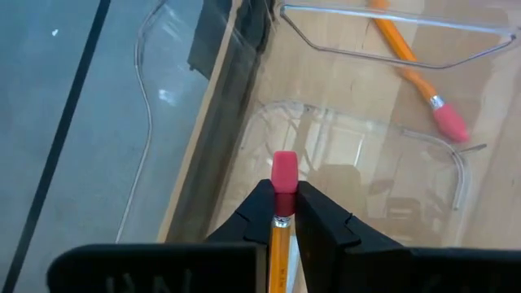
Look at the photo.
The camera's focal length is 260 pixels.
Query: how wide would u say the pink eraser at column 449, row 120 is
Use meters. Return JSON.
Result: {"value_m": 0.014}
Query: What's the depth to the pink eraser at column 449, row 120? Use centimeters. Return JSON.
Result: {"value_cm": 16.0}
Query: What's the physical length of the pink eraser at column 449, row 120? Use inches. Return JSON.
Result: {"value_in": 1.0}
